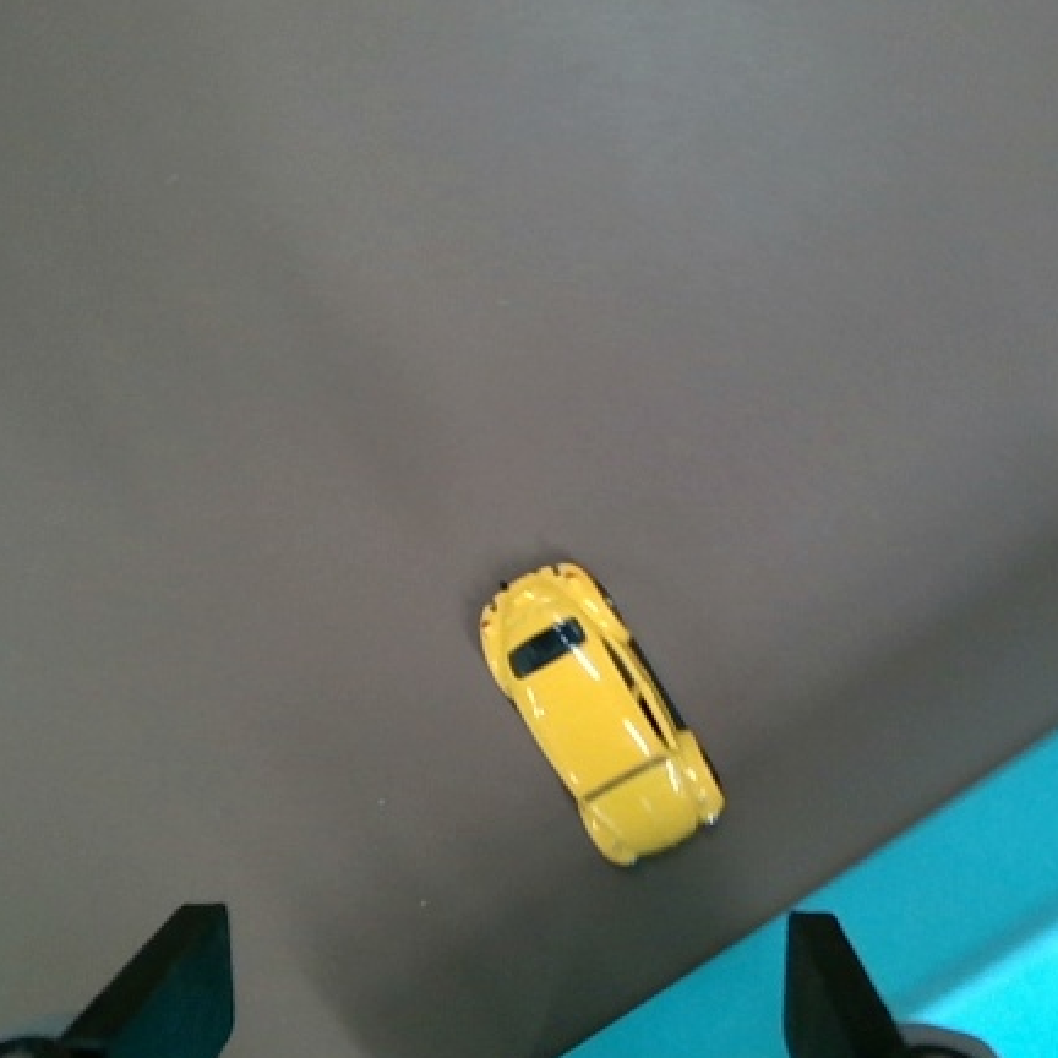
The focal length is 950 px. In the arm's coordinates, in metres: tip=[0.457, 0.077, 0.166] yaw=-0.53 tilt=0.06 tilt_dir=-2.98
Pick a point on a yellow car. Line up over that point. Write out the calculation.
Yellow car: at (564, 657)
Spot straight below the gripper: (561, 707)
Offset right in the image ~ 0.001 m
Offset up in the image ~ 0.016 m
Image right, in the arm's axes = (cos(yaw), sin(yaw)) = (cos(-0.53), sin(-0.53)) = (0.863, -0.506)
Image up, in the arm's axes = (-sin(yaw), cos(yaw)) = (0.506, 0.863)
Move = offset right * image right + offset up * image up = 0.001 * (0.863, -0.506) + 0.016 * (0.506, 0.863) = (0.009, 0.013) m
Goal = tip + move = (0.457, 0.077) + (0.009, 0.013) = (0.466, 0.090) m
Length of the move = sqrt(0.009**2 + 0.013**2) = 0.016 m
Lined up before the move (within 0.02 m)? 0.016 < 0.02, so yes
